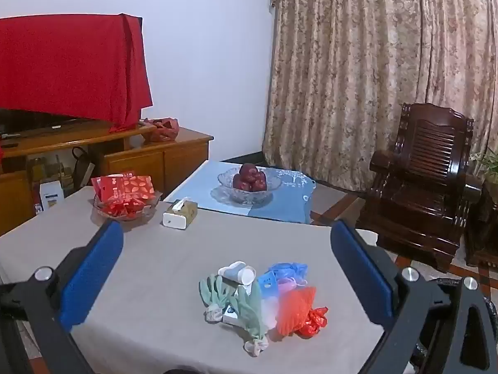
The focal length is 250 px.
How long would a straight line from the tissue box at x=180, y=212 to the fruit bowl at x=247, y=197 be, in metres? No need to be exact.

Somewhere around 0.29 m.

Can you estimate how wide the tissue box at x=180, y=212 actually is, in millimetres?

That'd be about 98 mm.

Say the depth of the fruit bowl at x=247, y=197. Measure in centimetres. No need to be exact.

Approximately 100 cm.

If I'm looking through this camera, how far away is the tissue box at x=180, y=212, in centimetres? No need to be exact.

I'd say 83 cm.

